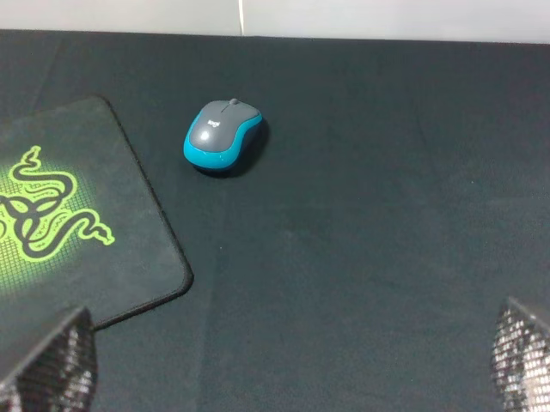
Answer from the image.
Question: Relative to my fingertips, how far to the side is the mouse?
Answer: left: 0.049 m

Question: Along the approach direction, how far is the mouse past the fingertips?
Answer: 0.381 m

